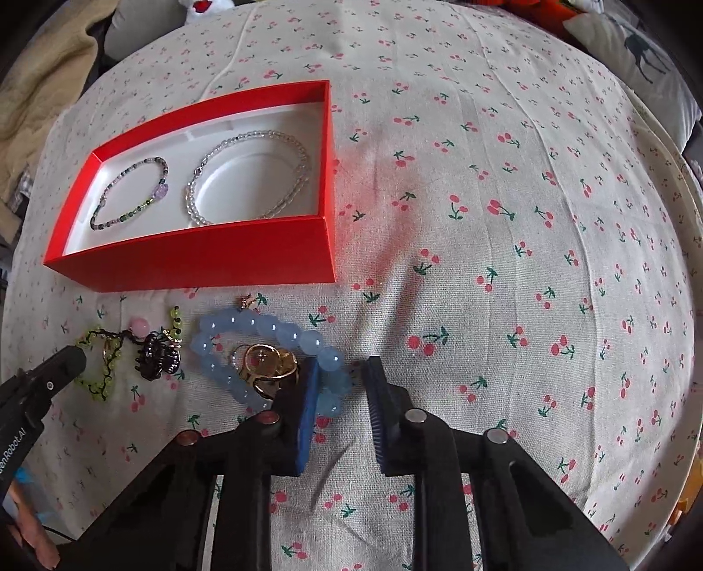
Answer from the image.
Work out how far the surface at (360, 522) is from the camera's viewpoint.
0.090 m

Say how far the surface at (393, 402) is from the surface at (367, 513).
0.062 m

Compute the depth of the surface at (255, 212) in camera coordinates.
0.110 m

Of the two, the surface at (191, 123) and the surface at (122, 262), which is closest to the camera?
the surface at (122, 262)

